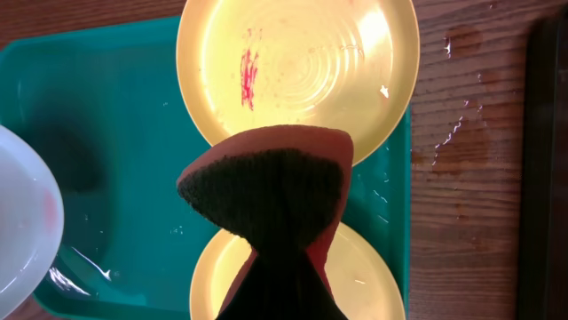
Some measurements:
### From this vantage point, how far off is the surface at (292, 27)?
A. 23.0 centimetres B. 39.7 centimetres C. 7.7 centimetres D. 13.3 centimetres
A

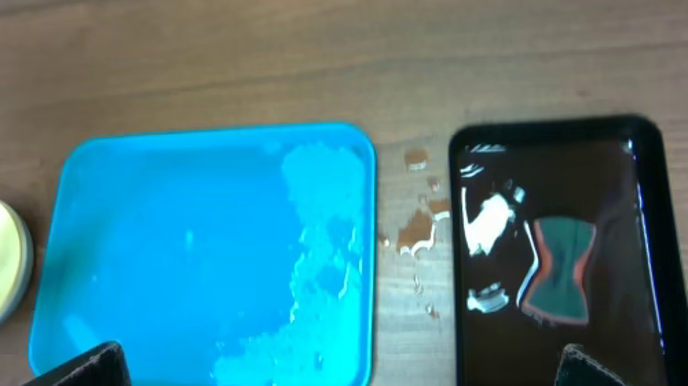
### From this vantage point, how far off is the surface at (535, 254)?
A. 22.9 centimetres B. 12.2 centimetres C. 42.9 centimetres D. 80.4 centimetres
C

